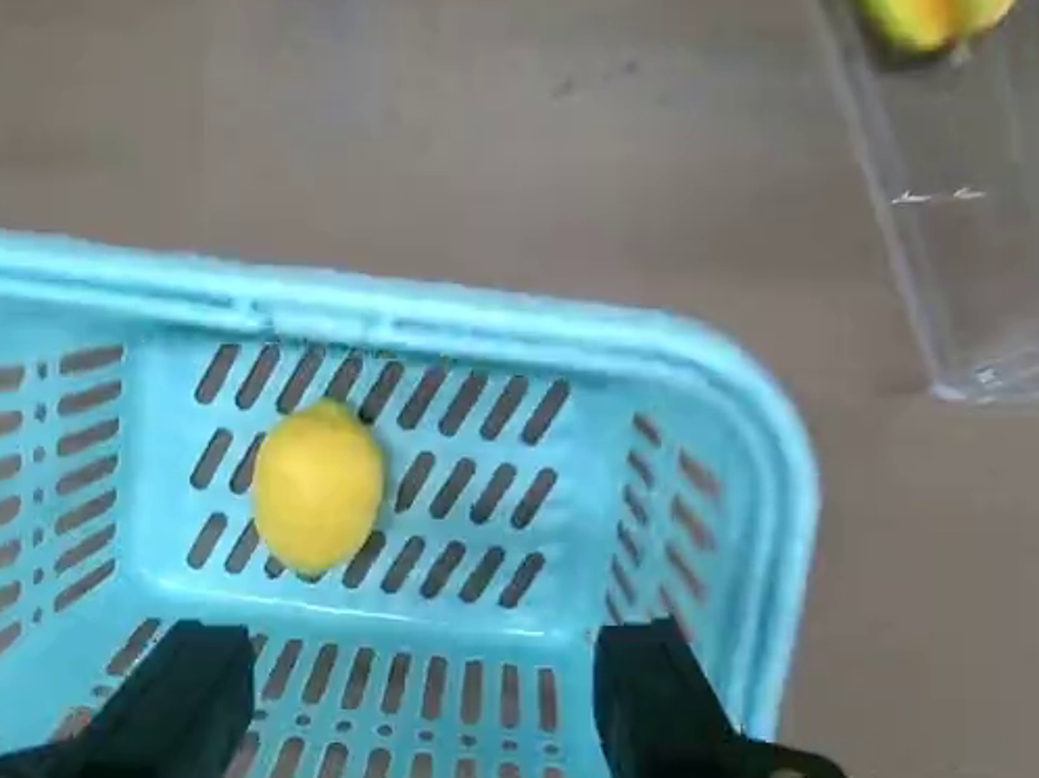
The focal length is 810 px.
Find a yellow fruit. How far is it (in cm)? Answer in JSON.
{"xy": [320, 489], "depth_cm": 37.8}
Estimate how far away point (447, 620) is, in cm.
44.6
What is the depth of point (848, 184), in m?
0.401
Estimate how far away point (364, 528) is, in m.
0.396
